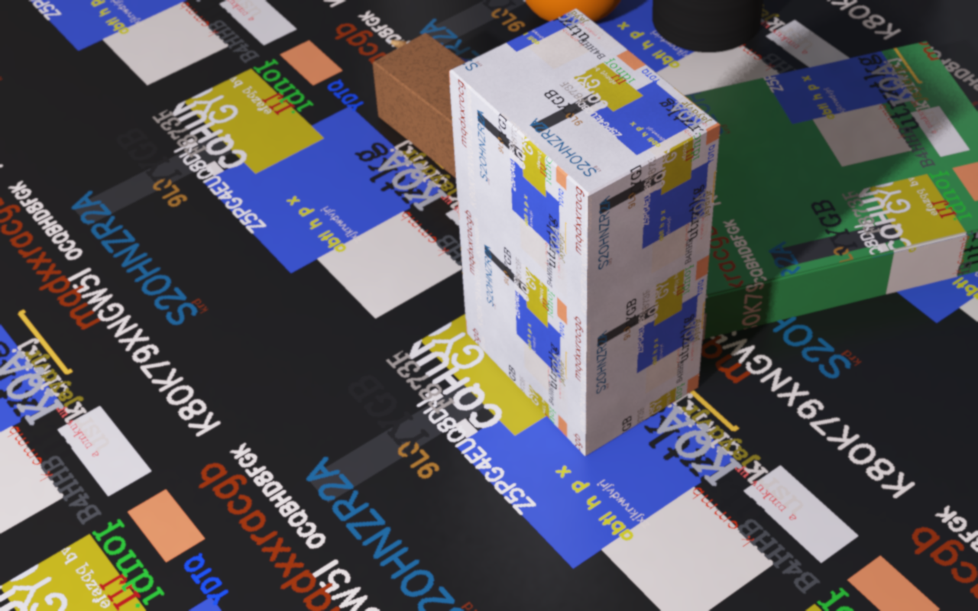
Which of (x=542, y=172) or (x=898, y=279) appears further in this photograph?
(x=898, y=279)

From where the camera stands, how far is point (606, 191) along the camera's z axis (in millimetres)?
651

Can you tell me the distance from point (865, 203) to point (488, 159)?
0.698 ft

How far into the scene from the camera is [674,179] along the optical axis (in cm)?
67.4

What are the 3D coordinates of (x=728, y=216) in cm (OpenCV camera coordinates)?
(11.2, -4.2, 81.9)

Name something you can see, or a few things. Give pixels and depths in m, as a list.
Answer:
- box (584, 224): 0.659 m

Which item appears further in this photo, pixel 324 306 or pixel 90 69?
pixel 90 69

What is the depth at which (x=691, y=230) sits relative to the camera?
0.704 metres

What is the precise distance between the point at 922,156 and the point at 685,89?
140 millimetres

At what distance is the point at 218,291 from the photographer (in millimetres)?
839

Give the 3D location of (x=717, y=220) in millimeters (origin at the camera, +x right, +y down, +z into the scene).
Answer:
(107, -40, 817)

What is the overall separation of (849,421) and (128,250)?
14.02 inches

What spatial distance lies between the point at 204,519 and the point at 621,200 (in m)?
0.234

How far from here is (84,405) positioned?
794 mm

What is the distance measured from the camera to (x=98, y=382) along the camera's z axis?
803 mm

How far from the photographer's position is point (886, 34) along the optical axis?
94.8 centimetres

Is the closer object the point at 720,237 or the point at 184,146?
the point at 720,237

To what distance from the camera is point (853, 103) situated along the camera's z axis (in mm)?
868
